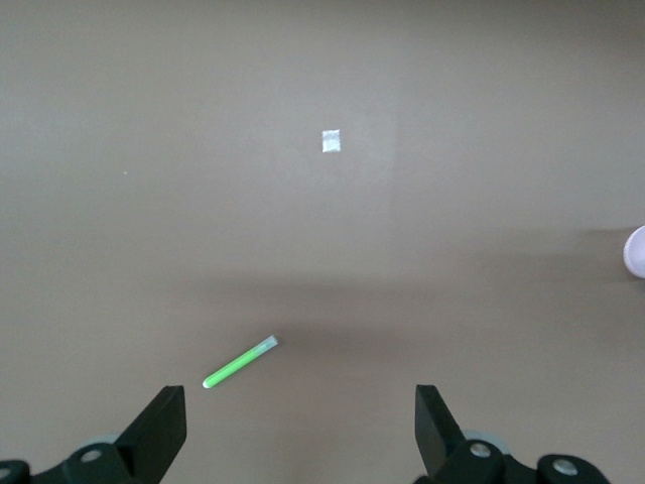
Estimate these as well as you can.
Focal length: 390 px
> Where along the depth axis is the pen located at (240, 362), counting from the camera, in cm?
59.1 cm
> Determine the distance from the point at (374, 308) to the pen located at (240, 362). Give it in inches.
8.6 in
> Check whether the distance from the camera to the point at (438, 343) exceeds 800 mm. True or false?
false
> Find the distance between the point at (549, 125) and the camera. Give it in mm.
543 mm
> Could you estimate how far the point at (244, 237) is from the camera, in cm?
57.5 cm
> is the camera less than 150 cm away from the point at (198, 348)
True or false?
true
